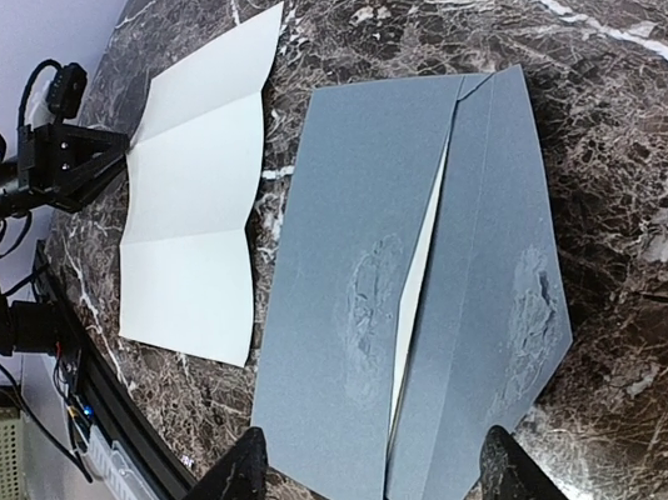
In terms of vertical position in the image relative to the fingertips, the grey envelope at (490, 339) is further up.
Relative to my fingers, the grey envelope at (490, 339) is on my right.
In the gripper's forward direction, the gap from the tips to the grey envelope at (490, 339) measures 0.06 m.
